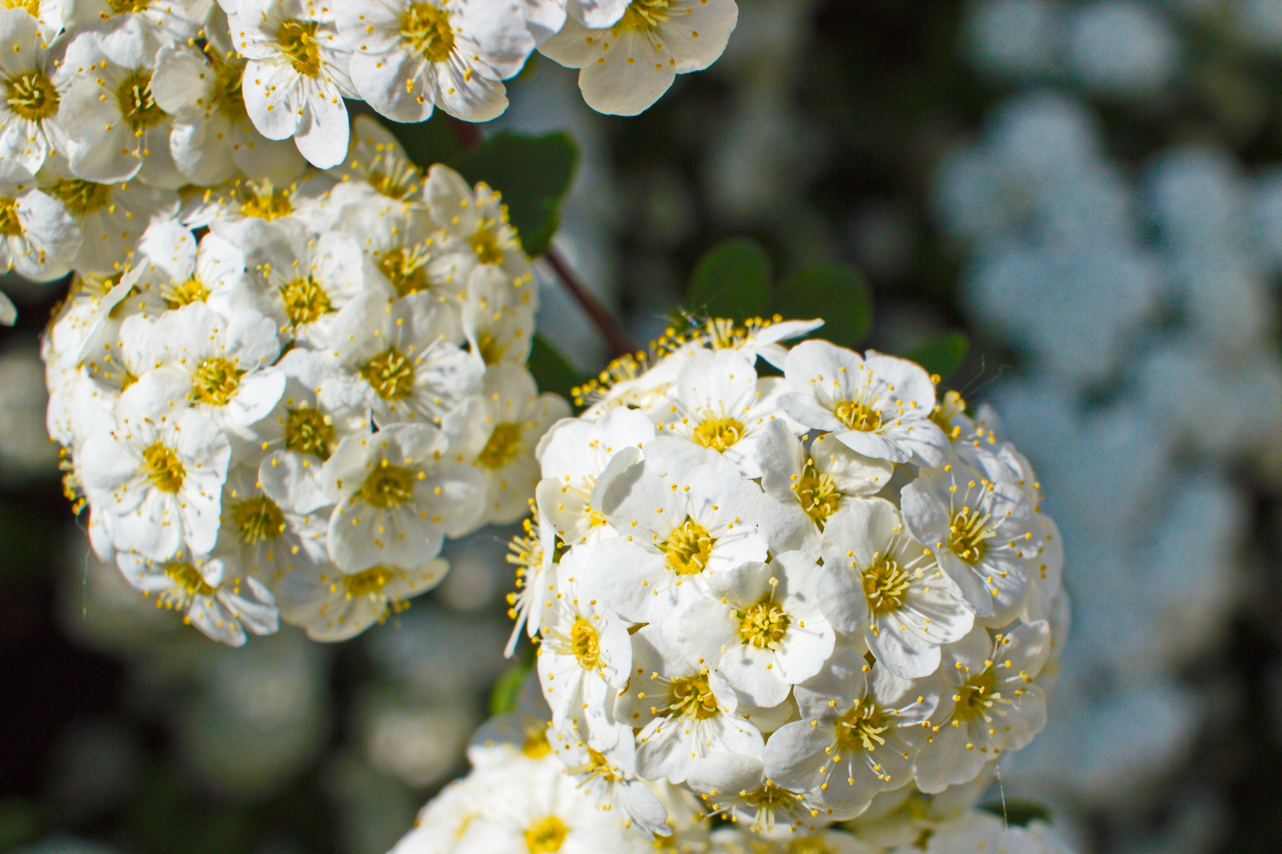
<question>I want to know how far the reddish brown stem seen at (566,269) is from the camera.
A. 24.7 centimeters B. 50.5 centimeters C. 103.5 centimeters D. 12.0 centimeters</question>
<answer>D</answer>
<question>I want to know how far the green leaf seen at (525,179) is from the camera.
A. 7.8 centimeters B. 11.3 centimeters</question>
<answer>B</answer>
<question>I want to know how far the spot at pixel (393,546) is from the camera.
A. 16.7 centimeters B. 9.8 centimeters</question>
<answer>B</answer>
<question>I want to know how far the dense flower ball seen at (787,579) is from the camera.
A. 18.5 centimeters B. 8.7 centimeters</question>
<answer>B</answer>
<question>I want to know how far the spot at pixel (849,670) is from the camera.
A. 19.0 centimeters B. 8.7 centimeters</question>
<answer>B</answer>
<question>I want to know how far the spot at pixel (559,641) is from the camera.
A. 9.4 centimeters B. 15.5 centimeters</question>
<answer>A</answer>
